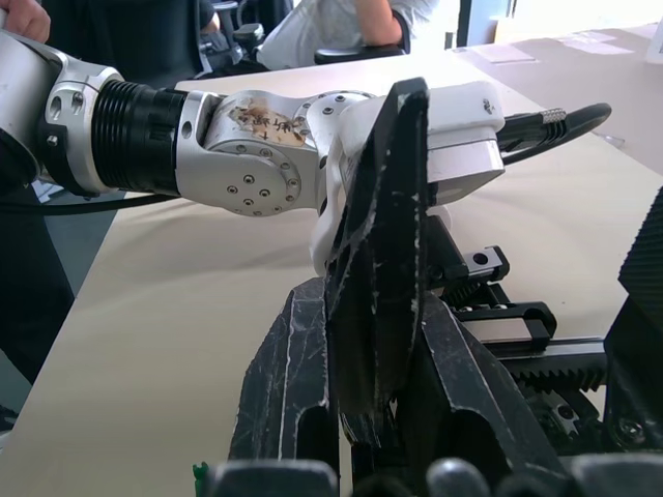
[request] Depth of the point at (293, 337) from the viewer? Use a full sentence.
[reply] The depth of the point at (293, 337) is 6.8 cm.
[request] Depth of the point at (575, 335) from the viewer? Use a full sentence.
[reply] The depth of the point at (575, 335) is 17.8 cm.
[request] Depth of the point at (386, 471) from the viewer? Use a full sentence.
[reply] The depth of the point at (386, 471) is 8.0 cm.
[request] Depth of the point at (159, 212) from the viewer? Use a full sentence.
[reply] The depth of the point at (159, 212) is 29.7 cm.
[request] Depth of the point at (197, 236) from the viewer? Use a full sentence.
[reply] The depth of the point at (197, 236) is 26.7 cm.
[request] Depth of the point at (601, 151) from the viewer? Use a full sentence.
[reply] The depth of the point at (601, 151) is 32.7 cm.
